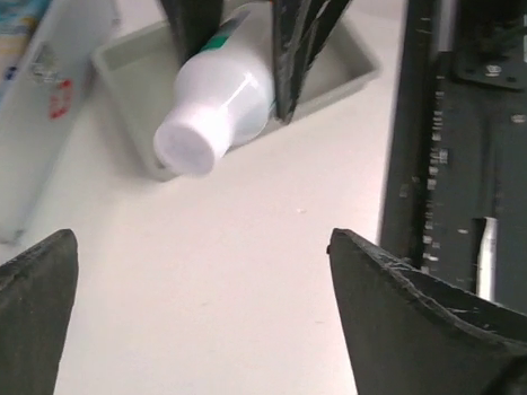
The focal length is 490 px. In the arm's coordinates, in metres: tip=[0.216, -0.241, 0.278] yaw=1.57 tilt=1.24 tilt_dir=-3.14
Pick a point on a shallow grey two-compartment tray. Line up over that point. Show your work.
Shallow grey two-compartment tray: at (343, 68)
Going straight down, the gripper lands at: (209, 320)
Gap right in the image ≈ 0.133 m
Gap up in the image ≈ 0.240 m
Image right, in the arm's axes = (cos(yaw), sin(yaw)) = (cos(1.57), sin(1.57)) = (0.001, 1.000)
Image up, in the arm's axes = (-sin(yaw), cos(yaw)) = (-1.000, 0.001)
Move = gap right × image right + gap up × image up = 0.133 × (0.001, 1.000) + 0.240 × (-1.000, 0.001) = (-0.240, 0.133) m
Goal = tip + move = (0.216, -0.241) + (-0.240, 0.133) = (-0.024, -0.108) m
Length of the move = √((-0.240)² + 0.133²) = 0.274 m
Lined up before moving (within 0.02 m)? 0.274 ≥ 0.02, so no
